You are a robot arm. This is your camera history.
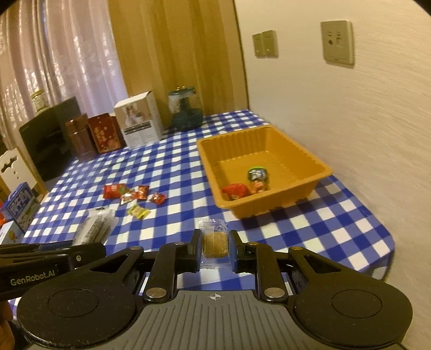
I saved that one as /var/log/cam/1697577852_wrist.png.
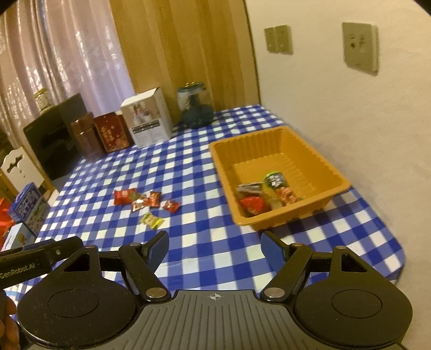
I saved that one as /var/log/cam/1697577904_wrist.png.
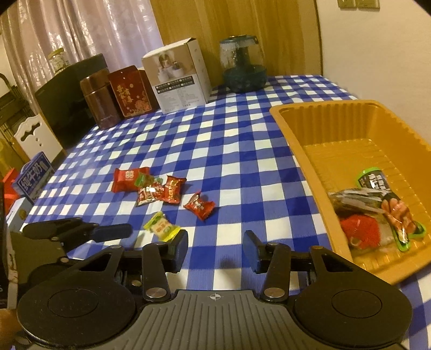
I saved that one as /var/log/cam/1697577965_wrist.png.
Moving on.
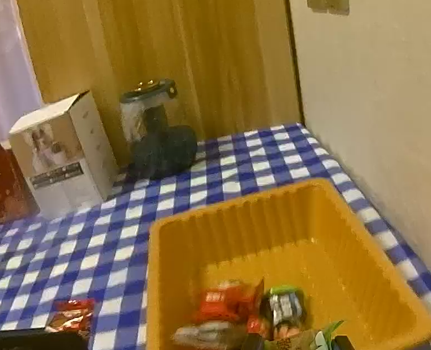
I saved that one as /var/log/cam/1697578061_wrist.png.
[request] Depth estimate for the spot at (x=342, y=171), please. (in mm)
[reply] 624
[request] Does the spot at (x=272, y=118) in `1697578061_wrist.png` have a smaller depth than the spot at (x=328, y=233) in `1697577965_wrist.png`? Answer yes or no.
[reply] no
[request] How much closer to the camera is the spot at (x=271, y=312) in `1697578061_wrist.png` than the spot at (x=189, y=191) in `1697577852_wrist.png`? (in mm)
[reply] 86
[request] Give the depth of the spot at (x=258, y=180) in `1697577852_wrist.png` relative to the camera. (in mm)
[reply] 409
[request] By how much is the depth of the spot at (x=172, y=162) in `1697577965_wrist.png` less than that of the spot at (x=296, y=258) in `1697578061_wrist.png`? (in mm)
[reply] 111
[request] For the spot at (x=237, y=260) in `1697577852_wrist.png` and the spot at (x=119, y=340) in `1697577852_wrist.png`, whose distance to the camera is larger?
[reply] spot at (x=237, y=260) in `1697577852_wrist.png`
